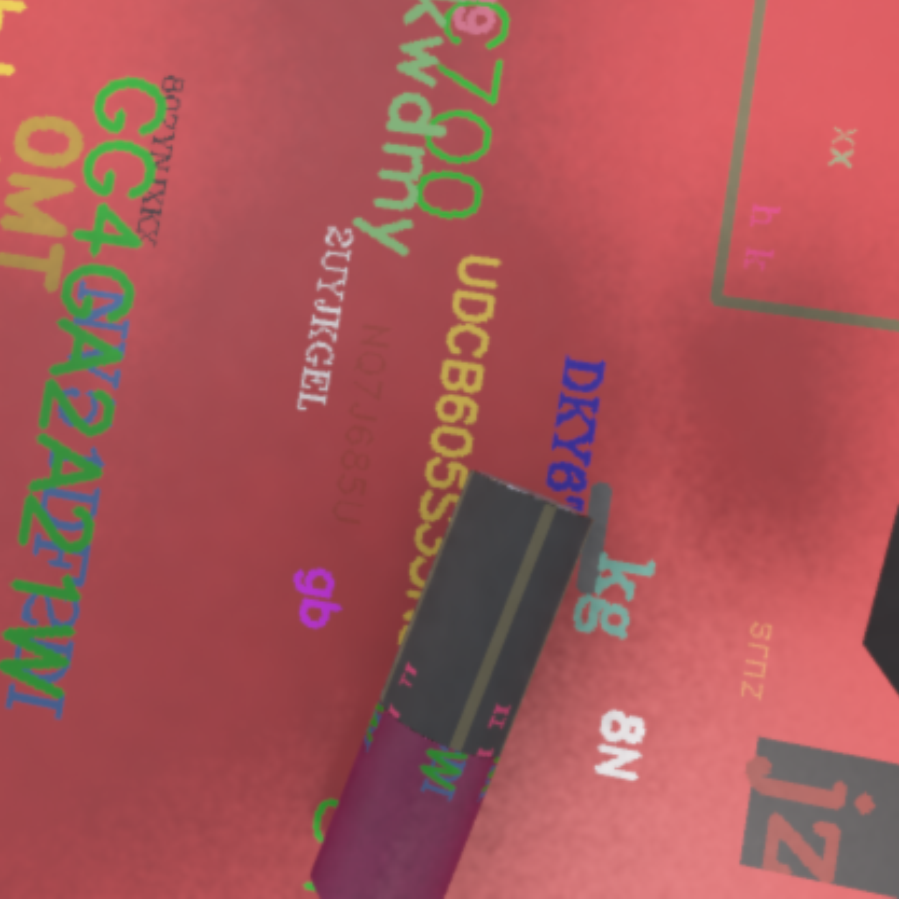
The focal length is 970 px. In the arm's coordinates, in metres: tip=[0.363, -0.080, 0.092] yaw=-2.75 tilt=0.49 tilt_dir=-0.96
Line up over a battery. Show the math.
Battery: at (451, 695)
Spot straight below the gripper: (420, 512)
Gap right in the image ~ 0.005 m
Gap up in the image ~ -0.026 m
Image right, in the arm's axes = (cos(yaw), sin(yaw)) = (cos(-2.75), sin(-2.75)) = (-0.924, -0.382)
Image up, in the arm's axes = (-sin(yaw), cos(yaw)) = (0.382, -0.924)
Move = gap right * image right + gap up * image up = 0.005 * (-0.924, -0.382) + (-0.026) * (0.382, -0.924) = (-0.015, 0.022) m
Target = tip + move = (0.363, -0.080) + (-0.015, 0.022) = (0.348, -0.058) m
Length of the move = sqrt((-0.015)**2 + 0.022**2) = 0.027 m
Lined up before moving (within 0.02 m)? 0.027 >= 0.02, so no
